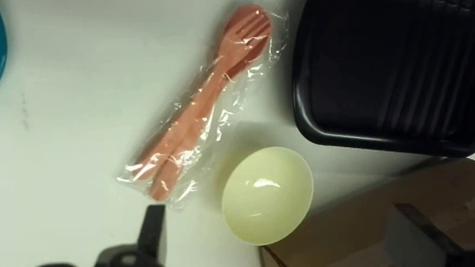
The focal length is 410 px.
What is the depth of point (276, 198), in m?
0.37
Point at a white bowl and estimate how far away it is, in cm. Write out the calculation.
Location: (267, 196)
Opposite edges: (231, 232), (304, 160)
Size in the image = √((304 − 231)² + (232 − 160)²) = 103 px
Physical size ≈ 8.4 cm
Depth = focal length × physical size / size in the image = 410 × 8.4 / 103 = 33.4 cm
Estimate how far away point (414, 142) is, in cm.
38.0
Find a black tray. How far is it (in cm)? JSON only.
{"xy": [396, 65], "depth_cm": 37.4}
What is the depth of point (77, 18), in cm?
27.3
